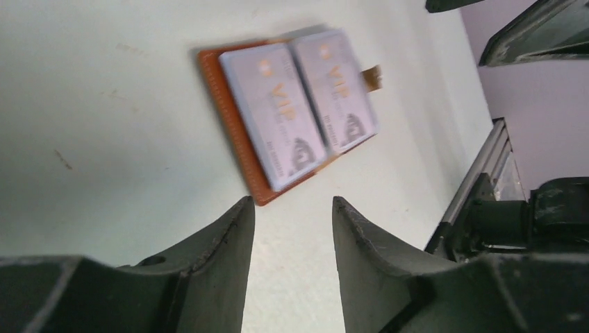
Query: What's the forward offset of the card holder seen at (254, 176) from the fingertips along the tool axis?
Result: About 0.038 m along the axis.
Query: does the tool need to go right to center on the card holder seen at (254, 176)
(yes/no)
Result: No.
